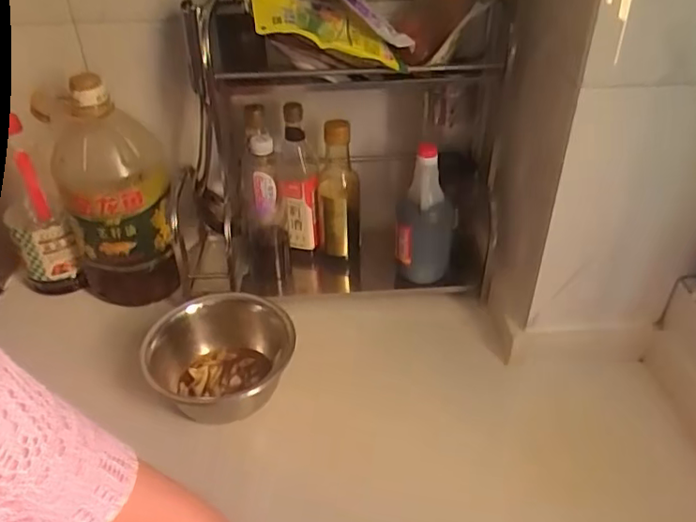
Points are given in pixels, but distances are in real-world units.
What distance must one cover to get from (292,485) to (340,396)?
0.14m

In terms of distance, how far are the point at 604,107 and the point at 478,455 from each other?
49.2 cm

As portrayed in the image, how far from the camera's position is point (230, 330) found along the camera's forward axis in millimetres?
833

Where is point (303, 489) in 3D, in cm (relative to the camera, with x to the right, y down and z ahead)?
(-6.3, 32.5, 83.2)

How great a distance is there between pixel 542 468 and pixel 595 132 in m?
0.45

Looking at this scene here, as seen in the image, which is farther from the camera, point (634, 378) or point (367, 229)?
point (367, 229)

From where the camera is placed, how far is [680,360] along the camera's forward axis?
765 millimetres

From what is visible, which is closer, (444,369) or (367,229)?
(444,369)

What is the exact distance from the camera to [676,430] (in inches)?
30.08

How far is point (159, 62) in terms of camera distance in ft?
2.79

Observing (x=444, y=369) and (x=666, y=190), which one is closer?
(x=666, y=190)

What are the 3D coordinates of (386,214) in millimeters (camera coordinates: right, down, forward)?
(69, -83, 1043)

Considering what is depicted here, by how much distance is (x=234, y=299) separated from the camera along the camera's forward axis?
32.38 inches

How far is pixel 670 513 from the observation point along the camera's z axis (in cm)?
72.3

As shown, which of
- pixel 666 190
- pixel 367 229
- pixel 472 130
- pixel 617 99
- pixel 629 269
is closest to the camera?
pixel 617 99

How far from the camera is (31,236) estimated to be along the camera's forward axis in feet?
2.86

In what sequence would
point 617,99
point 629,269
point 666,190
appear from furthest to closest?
1. point 629,269
2. point 666,190
3. point 617,99

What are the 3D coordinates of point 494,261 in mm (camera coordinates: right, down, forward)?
(218, 1, 869)

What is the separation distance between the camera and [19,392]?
306 mm

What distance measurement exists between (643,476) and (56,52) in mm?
961

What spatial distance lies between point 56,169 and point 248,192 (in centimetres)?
28.5

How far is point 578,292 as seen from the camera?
0.79 m

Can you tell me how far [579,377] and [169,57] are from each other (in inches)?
29.11
